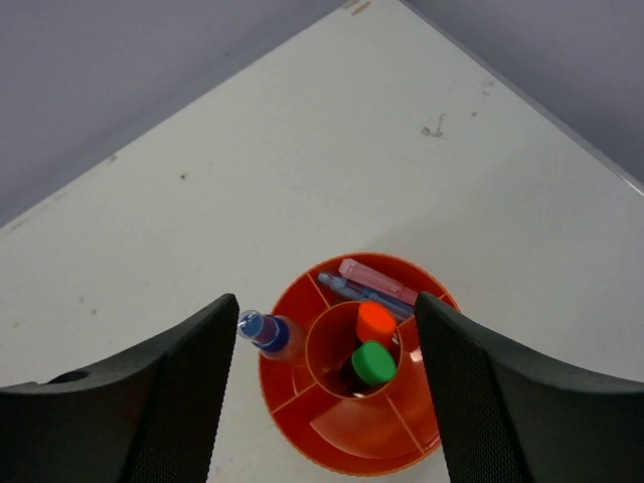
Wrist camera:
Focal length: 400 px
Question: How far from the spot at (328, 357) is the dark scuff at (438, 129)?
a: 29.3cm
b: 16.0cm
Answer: a: 29.3cm

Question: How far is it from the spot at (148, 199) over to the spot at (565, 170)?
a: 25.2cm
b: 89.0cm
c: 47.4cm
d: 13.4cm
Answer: c: 47.4cm

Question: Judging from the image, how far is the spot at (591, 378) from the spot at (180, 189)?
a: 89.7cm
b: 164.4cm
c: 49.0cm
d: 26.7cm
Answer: c: 49.0cm

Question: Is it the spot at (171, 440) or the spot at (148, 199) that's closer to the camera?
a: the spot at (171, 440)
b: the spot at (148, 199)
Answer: a: the spot at (171, 440)

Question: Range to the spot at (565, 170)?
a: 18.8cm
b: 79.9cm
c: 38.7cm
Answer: c: 38.7cm

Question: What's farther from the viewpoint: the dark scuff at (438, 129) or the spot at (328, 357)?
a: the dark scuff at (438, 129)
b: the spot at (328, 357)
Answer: a: the dark scuff at (438, 129)

